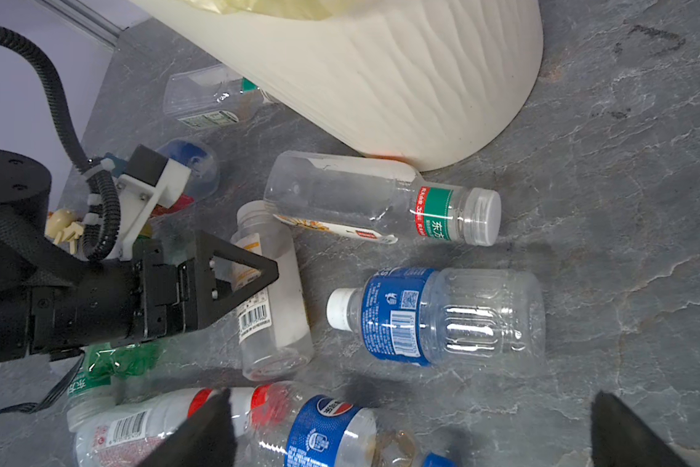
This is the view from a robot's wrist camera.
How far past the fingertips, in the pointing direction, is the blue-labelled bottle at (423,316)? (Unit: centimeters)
14.5

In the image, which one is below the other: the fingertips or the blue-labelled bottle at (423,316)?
the fingertips

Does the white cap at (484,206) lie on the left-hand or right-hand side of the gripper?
right

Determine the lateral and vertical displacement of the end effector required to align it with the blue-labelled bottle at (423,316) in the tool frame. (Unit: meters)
right: 0.011 and down: 0.110

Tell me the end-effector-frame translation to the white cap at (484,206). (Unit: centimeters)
right: 5.6, down: 6.3 and forward: 19.9

